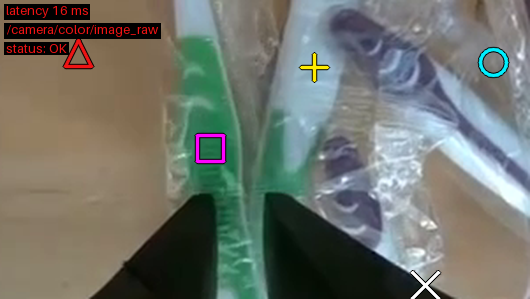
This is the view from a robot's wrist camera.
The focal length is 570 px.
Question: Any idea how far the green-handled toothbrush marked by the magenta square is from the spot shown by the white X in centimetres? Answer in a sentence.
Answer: That's roughly 5.7 cm.

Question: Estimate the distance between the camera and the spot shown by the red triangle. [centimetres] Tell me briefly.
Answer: Somewhere near 10.1 cm.

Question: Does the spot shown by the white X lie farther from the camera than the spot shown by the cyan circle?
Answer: no

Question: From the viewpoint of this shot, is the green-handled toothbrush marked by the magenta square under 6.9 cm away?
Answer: no

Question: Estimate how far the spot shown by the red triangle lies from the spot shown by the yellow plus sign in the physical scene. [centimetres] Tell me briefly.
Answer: ~5.1 cm

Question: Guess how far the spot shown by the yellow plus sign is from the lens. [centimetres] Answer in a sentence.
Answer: Its depth is about 12.7 cm.

